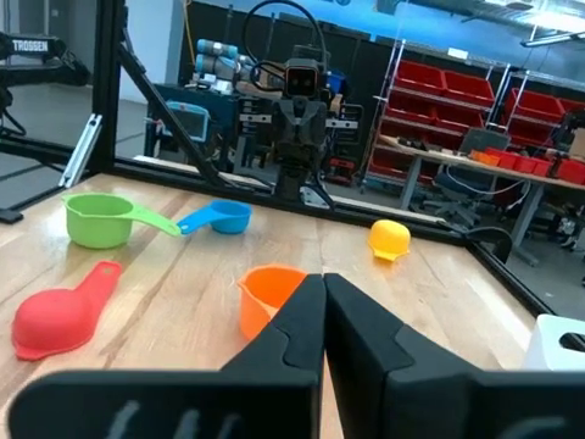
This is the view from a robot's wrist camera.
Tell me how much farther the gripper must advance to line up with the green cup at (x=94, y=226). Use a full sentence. Along the tool axis, the green cup at (x=94, y=226) sits beyond the tool tip by 0.325 m.
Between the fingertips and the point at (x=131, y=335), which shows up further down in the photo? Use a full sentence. In the photo, the point at (x=131, y=335) appears further down.
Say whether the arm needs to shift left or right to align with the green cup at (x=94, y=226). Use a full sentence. In this image, the green cup at (x=94, y=226) sits on the gripper's left.
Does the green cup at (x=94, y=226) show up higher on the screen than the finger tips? Yes.
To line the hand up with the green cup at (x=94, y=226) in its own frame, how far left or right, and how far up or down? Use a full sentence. In the tool frame, pointing the fingers straight at the green cup at (x=94, y=226) calls for a shift of 0.227 m left and 0.107 m down.
